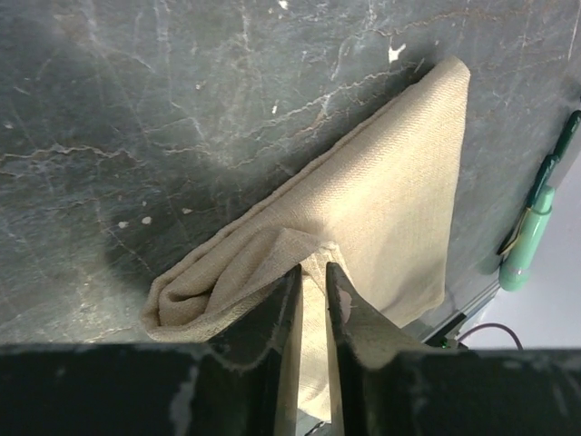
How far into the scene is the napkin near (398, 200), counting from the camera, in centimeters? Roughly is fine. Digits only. 21
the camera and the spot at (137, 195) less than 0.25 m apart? yep
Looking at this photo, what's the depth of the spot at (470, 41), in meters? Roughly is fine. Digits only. 0.20
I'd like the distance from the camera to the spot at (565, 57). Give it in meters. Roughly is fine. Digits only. 0.31
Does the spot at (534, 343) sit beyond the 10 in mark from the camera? yep
